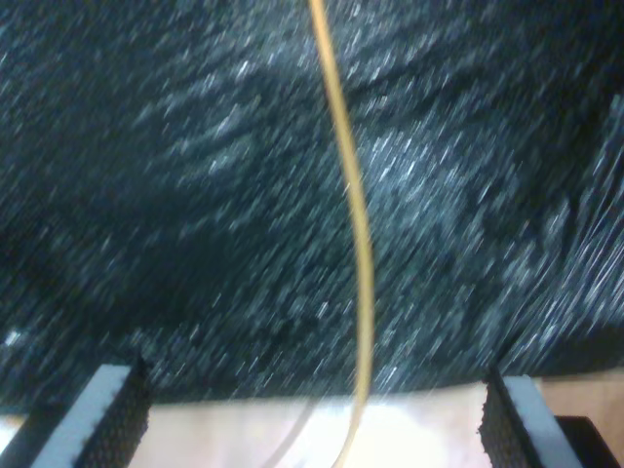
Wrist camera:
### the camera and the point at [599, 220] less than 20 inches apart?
Yes

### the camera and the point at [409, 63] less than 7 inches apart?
No

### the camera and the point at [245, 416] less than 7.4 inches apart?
No

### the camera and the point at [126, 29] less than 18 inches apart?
Yes

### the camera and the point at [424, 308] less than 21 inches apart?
Yes

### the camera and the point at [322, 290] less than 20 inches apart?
Yes

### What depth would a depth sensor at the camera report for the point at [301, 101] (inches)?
11.8

